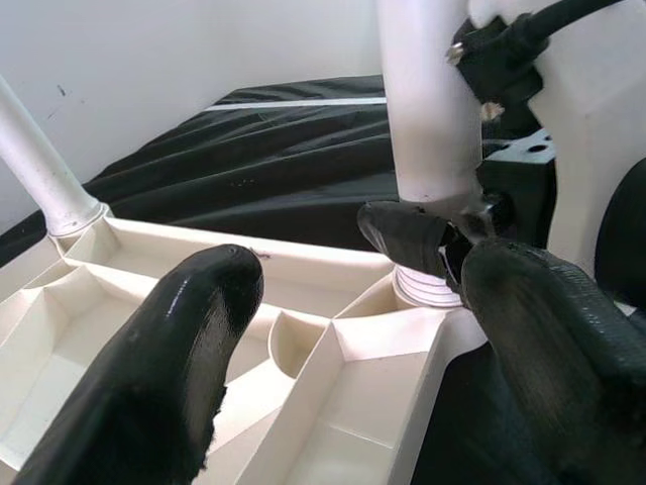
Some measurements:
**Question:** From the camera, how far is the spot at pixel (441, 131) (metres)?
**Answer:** Somewhere near 0.166m.

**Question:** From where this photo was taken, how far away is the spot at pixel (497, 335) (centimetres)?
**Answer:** Roughly 8.3cm from the viewpoint.

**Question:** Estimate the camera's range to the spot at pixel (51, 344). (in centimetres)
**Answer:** It's roughly 31.5cm from the lens.

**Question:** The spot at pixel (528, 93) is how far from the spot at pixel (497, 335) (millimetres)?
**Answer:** It comes to 63mm.

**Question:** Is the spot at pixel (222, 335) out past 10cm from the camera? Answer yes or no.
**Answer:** No

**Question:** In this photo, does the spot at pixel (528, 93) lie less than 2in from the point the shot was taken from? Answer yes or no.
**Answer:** No

